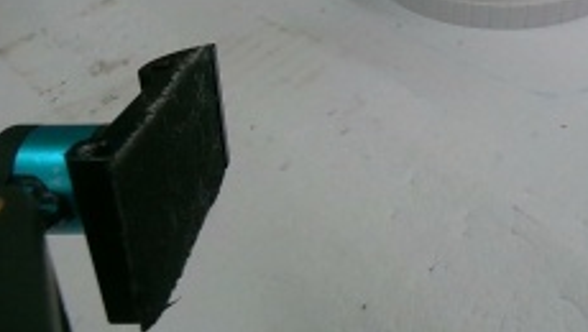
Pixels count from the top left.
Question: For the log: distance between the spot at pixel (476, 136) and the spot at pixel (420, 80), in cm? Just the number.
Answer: 4.7

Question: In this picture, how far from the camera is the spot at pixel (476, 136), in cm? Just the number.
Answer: 23.7

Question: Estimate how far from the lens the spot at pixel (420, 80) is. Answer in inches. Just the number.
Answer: 10.6

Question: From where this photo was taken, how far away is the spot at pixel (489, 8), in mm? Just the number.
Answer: 283

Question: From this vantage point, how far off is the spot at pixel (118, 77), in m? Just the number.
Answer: 0.312

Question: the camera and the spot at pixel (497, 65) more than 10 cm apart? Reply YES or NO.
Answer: YES

